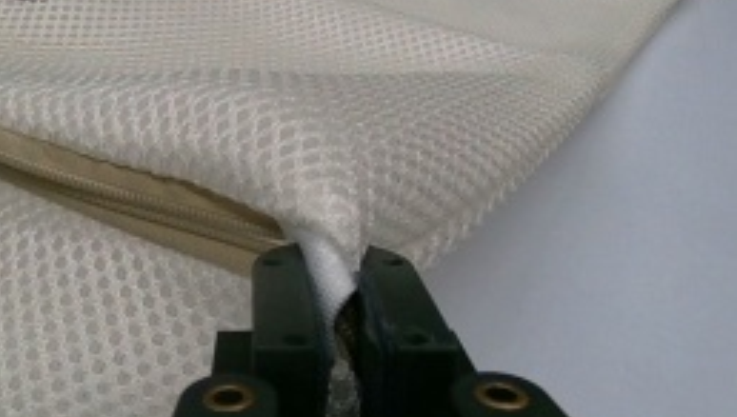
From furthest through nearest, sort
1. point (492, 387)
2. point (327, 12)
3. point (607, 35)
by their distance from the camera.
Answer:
1. point (607, 35)
2. point (327, 12)
3. point (492, 387)

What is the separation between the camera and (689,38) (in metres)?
0.37

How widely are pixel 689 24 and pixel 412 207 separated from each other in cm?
29.6

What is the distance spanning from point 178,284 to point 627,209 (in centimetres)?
18.2

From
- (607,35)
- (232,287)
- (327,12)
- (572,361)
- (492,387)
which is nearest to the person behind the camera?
(492,387)

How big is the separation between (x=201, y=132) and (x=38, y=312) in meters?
0.06

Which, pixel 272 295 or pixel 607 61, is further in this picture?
pixel 607 61

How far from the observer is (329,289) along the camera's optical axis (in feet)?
0.34

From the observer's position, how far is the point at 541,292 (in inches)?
8.32

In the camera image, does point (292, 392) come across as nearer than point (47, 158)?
Yes

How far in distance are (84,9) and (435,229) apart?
169 millimetres

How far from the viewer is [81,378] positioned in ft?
0.39

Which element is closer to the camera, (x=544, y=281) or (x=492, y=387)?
(x=492, y=387)

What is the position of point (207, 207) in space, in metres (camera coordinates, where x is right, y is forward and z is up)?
(-0.039, 0.149, 0.000)

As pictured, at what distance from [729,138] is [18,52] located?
303 millimetres

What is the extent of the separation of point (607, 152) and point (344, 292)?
20.4 centimetres

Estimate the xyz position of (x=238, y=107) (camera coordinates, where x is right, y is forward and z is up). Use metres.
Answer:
(-0.030, 0.144, 0.024)

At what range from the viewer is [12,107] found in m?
0.16

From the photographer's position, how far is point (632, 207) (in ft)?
0.83

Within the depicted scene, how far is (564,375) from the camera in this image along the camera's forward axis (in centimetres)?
19.1

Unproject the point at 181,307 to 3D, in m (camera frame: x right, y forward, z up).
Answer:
(-0.042, 0.134, -0.022)

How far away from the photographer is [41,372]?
12.1 centimetres

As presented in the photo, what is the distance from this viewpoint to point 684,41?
1.196 ft
